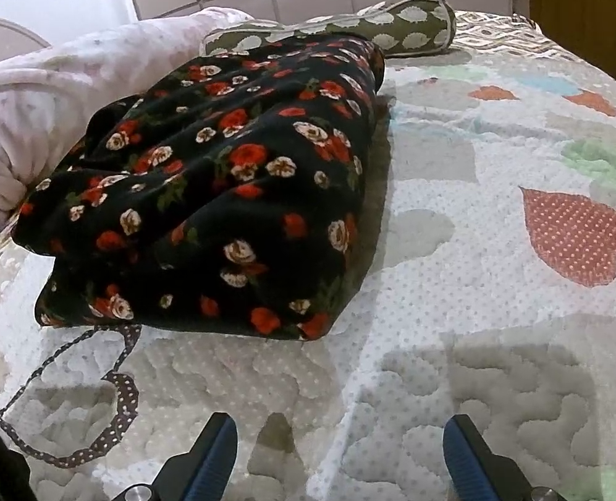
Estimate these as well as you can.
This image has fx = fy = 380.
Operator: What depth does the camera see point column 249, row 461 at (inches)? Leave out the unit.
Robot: 5.1
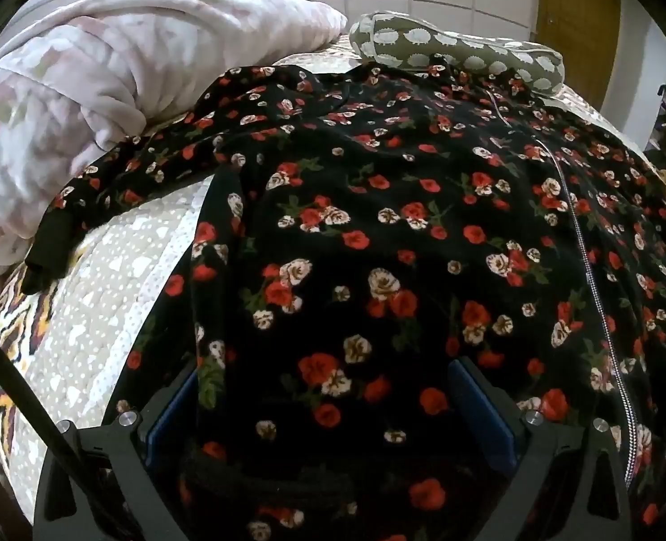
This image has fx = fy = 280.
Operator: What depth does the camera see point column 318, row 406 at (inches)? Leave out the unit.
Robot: 3.6
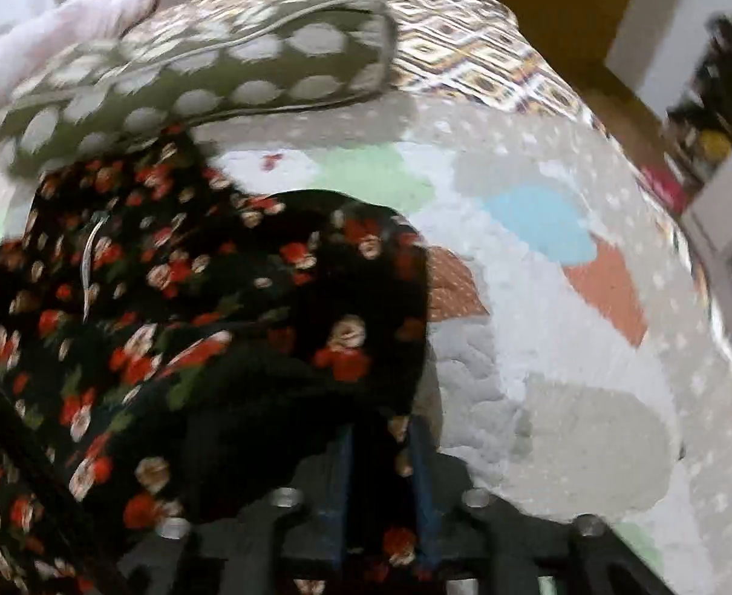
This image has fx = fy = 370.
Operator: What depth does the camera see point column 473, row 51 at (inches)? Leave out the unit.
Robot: 18.8
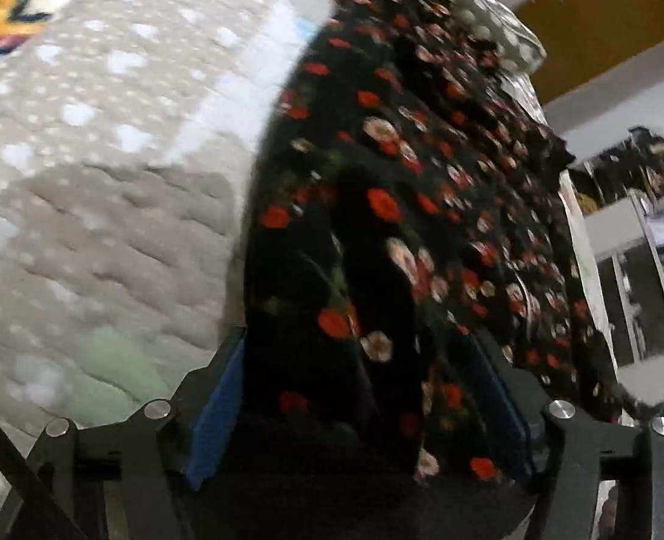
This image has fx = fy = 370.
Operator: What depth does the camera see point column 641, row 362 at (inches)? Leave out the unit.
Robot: 49.7
